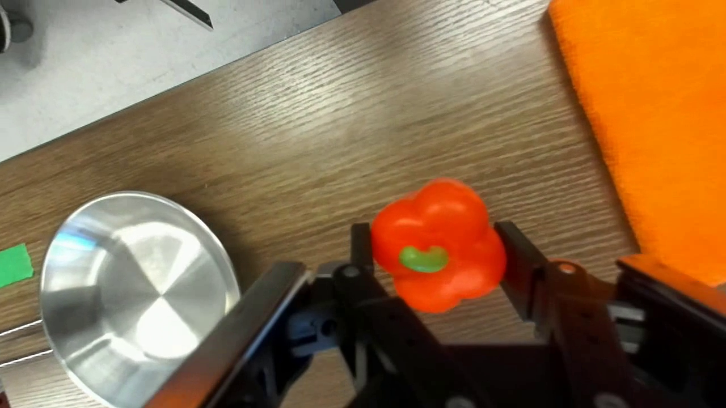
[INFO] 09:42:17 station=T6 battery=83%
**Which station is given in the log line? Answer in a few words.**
Station T6

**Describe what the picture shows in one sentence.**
A black gripper holds a toy-like red pepper with a green stem spot above a wooden table, with a shiny metal pan on the left and an orange cloth on the right.

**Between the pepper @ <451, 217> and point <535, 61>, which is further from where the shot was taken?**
point <535, 61>

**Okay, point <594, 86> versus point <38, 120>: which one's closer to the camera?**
point <594, 86>

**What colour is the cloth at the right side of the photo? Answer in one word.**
Orange

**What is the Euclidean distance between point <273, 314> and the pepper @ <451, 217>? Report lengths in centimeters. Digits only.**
8.2

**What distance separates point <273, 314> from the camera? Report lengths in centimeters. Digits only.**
10.3

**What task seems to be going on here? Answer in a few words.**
Picking and placing a toy pepper

